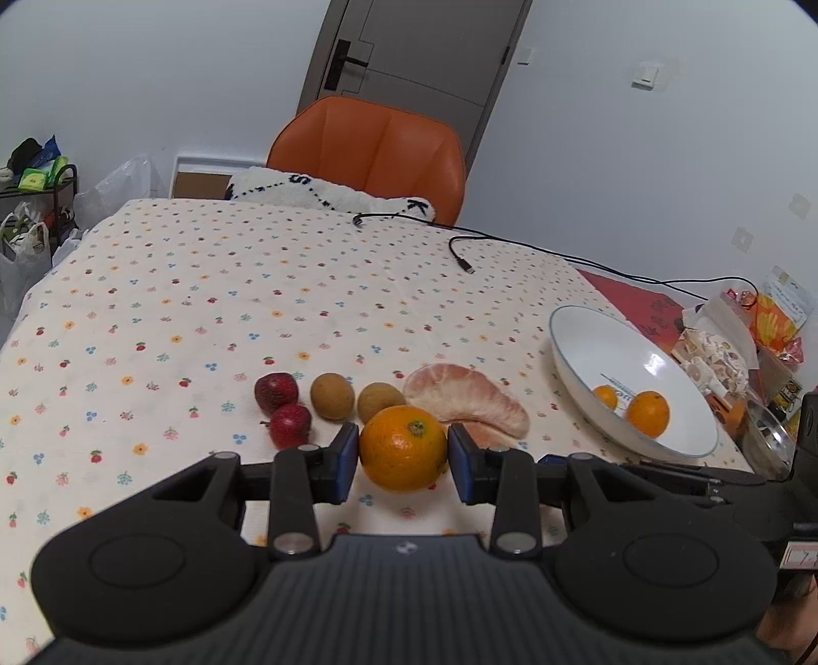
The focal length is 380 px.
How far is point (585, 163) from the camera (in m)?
1.096
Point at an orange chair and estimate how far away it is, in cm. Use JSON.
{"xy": [368, 149], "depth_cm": 83.7}
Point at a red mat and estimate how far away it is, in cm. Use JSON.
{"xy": [634, 297], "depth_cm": 65.5}
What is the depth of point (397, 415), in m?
0.141
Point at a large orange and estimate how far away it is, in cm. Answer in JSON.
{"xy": [403, 448], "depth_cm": 13.1}
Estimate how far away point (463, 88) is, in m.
1.449
